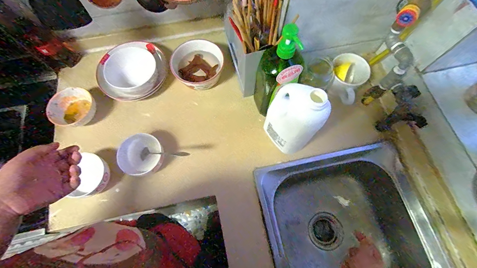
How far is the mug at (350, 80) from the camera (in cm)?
62.5
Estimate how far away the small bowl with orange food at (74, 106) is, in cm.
62.1
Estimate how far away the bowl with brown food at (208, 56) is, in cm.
66.2
